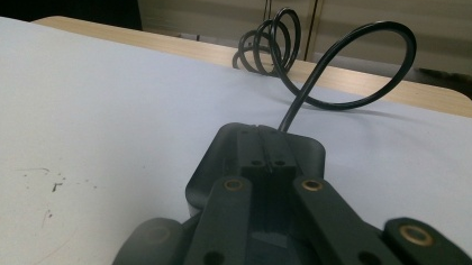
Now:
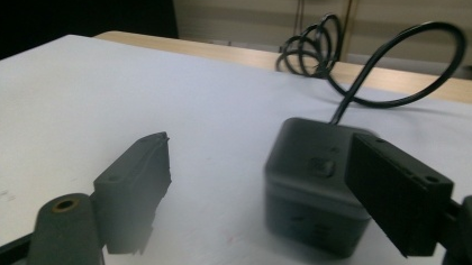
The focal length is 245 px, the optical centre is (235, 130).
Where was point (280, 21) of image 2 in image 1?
[249, 17]
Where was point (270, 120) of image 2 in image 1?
[218, 122]
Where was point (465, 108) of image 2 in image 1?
[415, 111]
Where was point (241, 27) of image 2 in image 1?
[209, 21]
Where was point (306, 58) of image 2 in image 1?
[263, 55]
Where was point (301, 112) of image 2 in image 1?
[252, 114]
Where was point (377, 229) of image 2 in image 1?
hidden
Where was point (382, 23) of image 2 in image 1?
[346, 24]
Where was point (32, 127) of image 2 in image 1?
out of view
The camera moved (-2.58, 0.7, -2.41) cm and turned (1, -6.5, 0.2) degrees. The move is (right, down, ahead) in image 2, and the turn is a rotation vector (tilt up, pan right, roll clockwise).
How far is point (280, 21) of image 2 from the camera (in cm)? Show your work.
Same point in image 1: (249, 17)
Lens distortion: small
With the camera's turn undone = (249, 17) rotated by (-1, 6.5, -0.2) degrees = (277, 21)
Parallax in x = 277 - 280 = -3 px, too small to triangulate
Depth by eye ≈ 136.4 cm
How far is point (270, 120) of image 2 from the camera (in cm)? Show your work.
Same point in image 1: (218, 122)
Lens distortion: small
With the camera's turn undone = (218, 122) rotated by (-1, 6.5, -0.2) degrees = (246, 126)
Parallax in x = 246 - 270 = -24 px
Pixels from centre = 246 - 235 = 11 px
Depth = (focal length * move right - pixels from centre * move ahead) / parallax = (245 * (-2.58) - 11 * (-2.41)) / (-24) = (-632.1 - (-26.51)) / (-24) = -605.59 / (-24) = 25.2 cm
